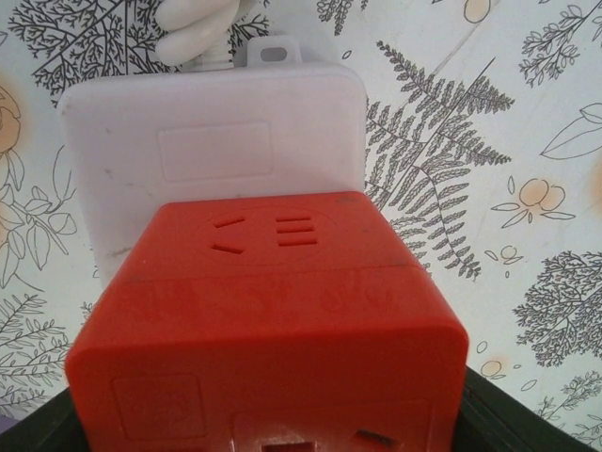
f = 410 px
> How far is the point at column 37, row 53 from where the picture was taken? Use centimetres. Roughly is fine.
12 centimetres
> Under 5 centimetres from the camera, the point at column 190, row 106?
No
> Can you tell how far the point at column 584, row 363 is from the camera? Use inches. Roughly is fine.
7 inches
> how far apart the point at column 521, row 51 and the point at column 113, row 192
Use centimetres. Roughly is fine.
13 centimetres
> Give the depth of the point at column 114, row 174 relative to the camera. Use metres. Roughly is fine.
0.10 metres
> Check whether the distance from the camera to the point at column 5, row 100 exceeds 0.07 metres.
Yes
